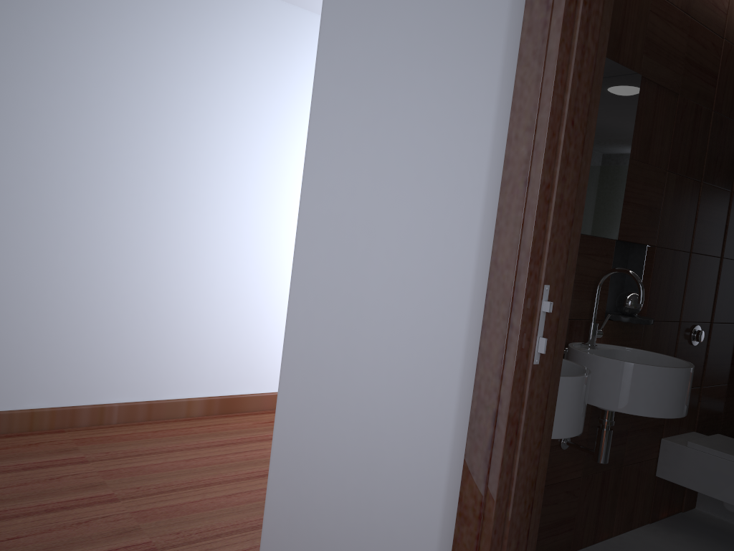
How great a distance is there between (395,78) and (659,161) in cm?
164

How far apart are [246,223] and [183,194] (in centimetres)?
42

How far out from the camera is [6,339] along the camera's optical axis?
3.06 meters

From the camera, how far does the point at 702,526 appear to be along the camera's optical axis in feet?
9.85

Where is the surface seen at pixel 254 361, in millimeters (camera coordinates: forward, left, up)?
(3917, 691, -528)

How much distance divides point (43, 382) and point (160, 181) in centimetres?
118

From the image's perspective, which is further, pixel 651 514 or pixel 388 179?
pixel 651 514

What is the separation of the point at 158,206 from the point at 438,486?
2.63 meters

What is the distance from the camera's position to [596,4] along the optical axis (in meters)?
1.07

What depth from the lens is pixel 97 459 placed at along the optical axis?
9.56ft

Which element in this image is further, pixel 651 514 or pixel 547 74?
pixel 651 514

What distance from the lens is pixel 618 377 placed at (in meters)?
2.07

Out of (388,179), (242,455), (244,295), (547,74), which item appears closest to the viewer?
(547,74)

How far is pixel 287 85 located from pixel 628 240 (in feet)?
7.32

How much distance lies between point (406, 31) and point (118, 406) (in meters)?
2.74

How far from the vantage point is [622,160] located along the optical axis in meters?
2.43

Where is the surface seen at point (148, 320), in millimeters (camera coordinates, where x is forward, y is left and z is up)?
(3475, 1193, -245)

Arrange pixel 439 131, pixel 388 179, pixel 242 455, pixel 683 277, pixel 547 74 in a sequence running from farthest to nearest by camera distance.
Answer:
1. pixel 242 455
2. pixel 683 277
3. pixel 388 179
4. pixel 439 131
5. pixel 547 74

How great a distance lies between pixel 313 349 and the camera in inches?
63.9

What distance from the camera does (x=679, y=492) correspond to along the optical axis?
3108 mm

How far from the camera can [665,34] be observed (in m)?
2.52

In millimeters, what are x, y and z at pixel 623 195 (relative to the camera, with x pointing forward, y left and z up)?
(2466, -997, 310)
